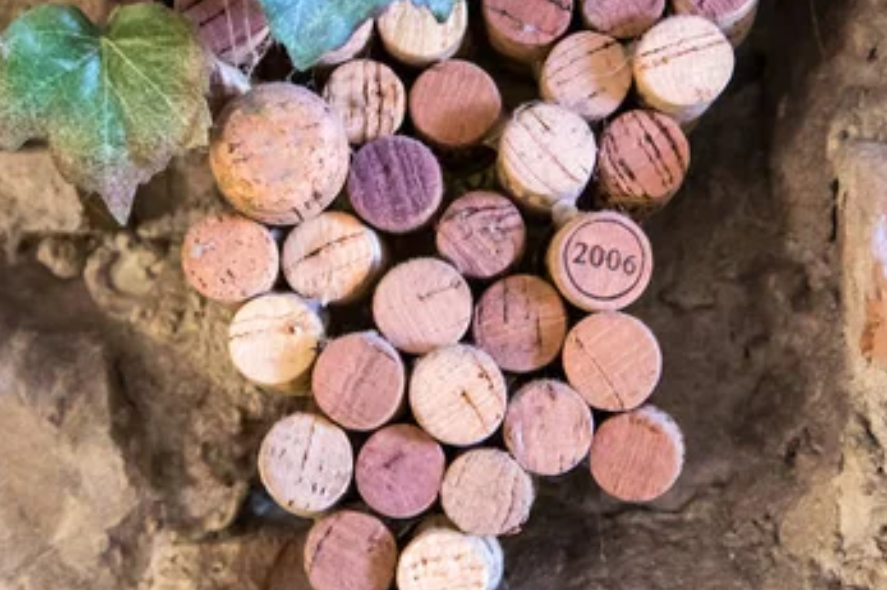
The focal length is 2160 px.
<question>Compute the depth of the wine cork seen at (279, 154) in camera coordinates. No need to be exact.</question>
<answer>53 centimetres</answer>
<question>For this image, is pixel (44, 379) less than 100 centimetres away from the camera?</question>
<answer>Yes</answer>
<question>If I drew a straight line from pixel (44, 379) to the wine cork seen at (279, 154), how long would it be? No need to be exact.</question>
<answer>10 centimetres</answer>
<question>If I'm looking through this camera, how far away is pixel (152, 588)? No need to be exact.</question>
<answer>58 centimetres</answer>
<question>need distance pixel (474, 417) to pixel (377, 363)
No need to be exact.</question>
<answer>3 centimetres</answer>
